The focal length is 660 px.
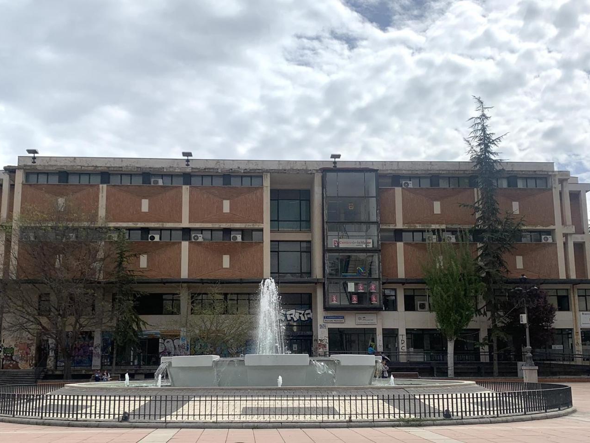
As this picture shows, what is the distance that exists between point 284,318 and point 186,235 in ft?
31.7

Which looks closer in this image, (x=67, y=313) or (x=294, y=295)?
(x=67, y=313)

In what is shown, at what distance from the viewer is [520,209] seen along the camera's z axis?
5077 cm

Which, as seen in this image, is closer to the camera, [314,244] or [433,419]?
[433,419]

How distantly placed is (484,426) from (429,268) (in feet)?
101

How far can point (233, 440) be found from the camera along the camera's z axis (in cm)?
1329

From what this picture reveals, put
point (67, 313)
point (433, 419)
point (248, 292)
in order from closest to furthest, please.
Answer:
point (433, 419) < point (67, 313) < point (248, 292)

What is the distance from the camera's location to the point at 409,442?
13020 millimetres

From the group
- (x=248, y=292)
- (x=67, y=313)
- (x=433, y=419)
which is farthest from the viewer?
(x=248, y=292)

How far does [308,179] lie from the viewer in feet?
167

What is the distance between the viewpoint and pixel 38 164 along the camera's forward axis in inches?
1919

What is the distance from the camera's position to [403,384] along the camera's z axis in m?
23.8

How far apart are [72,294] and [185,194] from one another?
1141 centimetres

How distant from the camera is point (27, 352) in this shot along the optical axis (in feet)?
152

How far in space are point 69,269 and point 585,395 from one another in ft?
98.0

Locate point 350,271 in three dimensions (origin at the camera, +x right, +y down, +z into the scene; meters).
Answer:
(4.10, 3.69, 48.40)

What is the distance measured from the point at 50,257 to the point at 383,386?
27.7 meters

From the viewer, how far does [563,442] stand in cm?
1299

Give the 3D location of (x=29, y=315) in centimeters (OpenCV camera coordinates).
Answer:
(-1702, 605, 4183)

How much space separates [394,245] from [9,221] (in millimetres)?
27829

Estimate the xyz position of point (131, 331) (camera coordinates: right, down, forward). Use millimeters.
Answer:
(-10950, 7347, 43653)

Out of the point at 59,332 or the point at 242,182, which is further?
the point at 242,182

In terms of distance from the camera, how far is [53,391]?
23.2 metres
